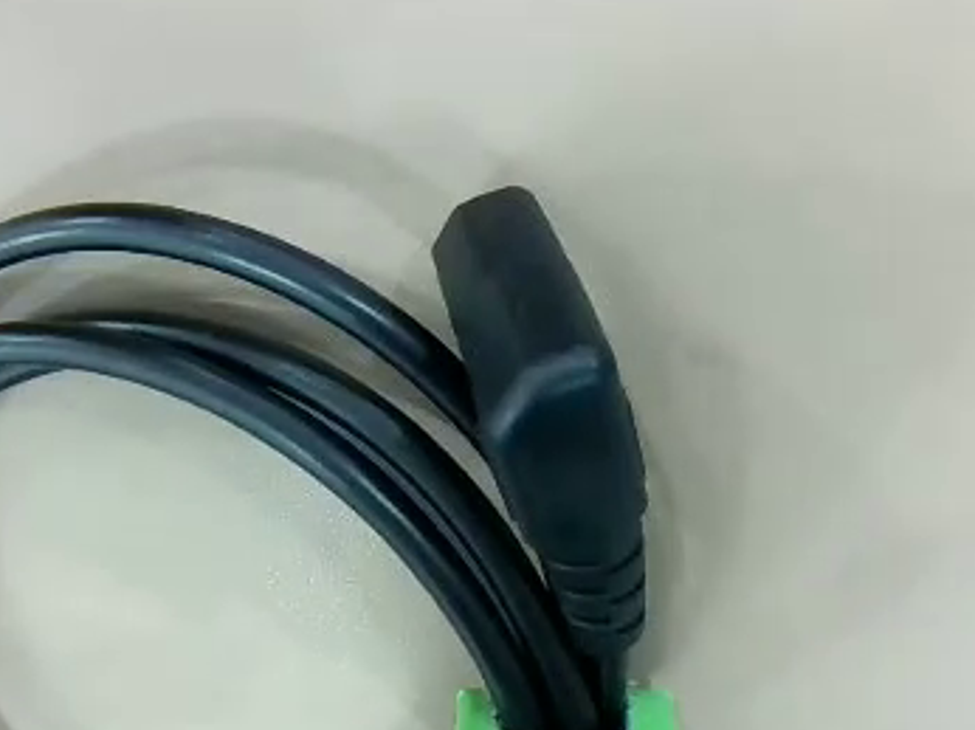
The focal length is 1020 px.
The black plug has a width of 16 mm.
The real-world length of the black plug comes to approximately 60 mm.
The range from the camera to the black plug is 104 mm.
